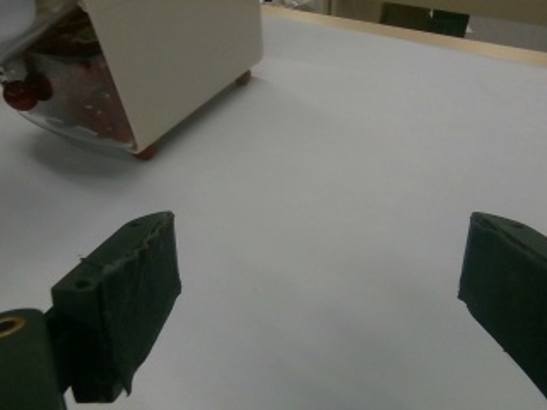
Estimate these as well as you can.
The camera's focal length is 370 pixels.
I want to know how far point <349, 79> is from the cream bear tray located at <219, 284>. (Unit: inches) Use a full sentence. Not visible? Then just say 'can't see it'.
can't see it
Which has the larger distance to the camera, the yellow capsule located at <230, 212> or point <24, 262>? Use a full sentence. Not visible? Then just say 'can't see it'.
can't see it
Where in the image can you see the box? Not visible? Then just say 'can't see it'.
<171, 69>
